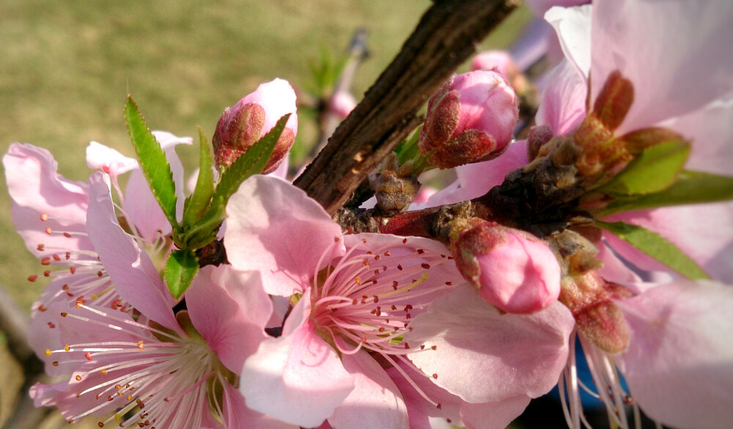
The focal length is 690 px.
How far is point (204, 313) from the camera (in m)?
0.078
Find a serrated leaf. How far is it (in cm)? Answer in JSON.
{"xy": [152, 160], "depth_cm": 7.3}
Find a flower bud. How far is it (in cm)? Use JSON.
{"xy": [505, 265], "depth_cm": 6.7}
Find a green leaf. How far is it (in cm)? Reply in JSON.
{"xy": [232, 184], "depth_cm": 7.2}
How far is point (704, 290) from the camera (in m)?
0.064
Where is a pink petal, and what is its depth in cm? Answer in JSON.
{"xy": [491, 347], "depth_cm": 7.6}
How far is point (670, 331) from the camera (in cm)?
6.8
